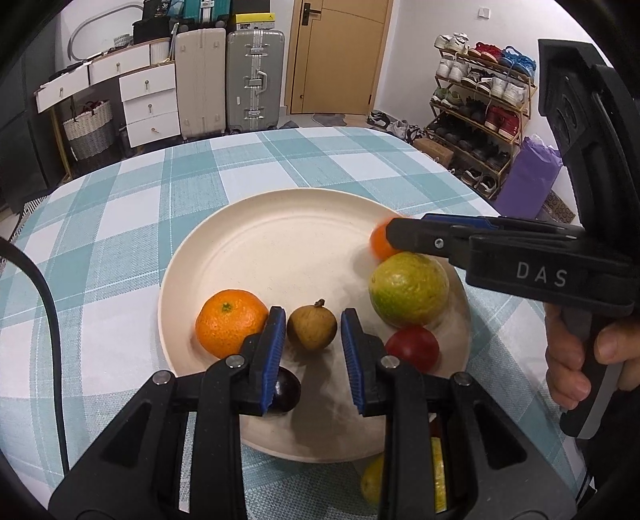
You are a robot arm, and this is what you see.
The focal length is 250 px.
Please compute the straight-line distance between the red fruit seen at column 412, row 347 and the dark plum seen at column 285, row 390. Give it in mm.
Roughly 79mm

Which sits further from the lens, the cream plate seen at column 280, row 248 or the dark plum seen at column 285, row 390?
The cream plate

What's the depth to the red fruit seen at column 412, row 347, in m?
Roughly 0.133m

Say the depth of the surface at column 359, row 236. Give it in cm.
Roughly 23.2cm

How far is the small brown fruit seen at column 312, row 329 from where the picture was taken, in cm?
Roughly 12.8cm

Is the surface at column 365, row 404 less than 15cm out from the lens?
Yes

